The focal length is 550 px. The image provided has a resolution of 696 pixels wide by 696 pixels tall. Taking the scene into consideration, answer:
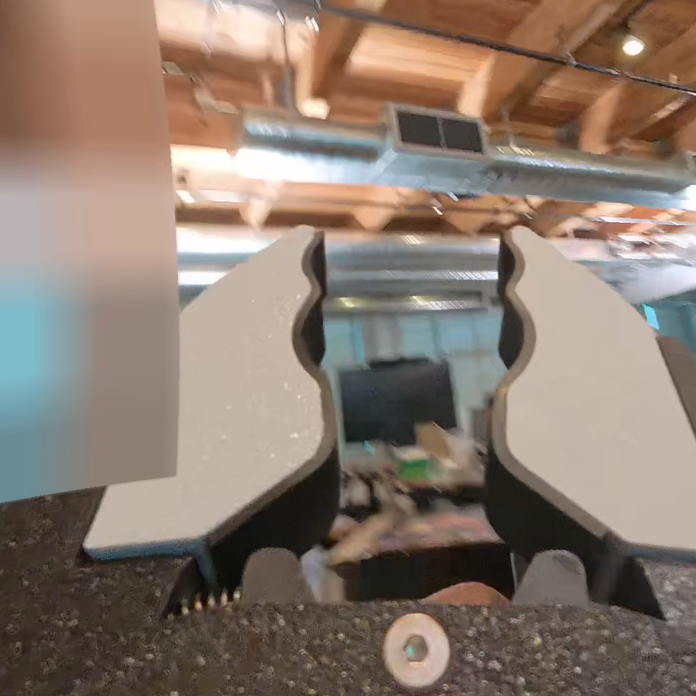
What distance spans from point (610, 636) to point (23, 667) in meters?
0.06

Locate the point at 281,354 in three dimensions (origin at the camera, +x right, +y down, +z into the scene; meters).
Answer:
(-0.010, 0.000, 0.091)

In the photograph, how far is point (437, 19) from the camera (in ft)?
10.14

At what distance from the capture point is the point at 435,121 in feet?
10.37

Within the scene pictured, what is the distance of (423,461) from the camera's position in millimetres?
4267

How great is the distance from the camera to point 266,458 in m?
0.08

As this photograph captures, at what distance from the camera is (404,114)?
10.109ft

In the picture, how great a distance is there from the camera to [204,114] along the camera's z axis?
11.441 feet

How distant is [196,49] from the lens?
324.8 centimetres

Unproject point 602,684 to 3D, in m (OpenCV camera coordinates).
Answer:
(0.023, 0.029, 0.050)

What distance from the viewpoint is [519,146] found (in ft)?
11.50

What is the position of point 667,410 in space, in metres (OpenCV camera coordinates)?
(0.047, 0.009, 0.076)

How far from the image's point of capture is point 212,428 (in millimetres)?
81
